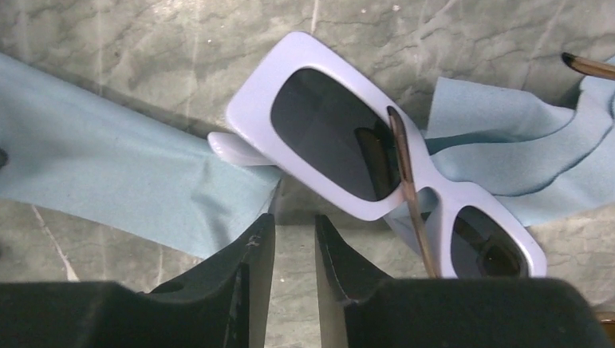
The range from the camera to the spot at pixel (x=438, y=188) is 12.1 centimeters.
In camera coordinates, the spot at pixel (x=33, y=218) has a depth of 16.7 centimeters.
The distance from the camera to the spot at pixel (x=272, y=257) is 15.2 centimeters.
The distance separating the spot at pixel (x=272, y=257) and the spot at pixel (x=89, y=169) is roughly 8.8 centimeters.
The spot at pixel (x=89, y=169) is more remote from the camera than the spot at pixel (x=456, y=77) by 2.7 centimeters.
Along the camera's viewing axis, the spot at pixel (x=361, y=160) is 12.3 centimeters out.
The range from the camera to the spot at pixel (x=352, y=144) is 12.5 centimeters.
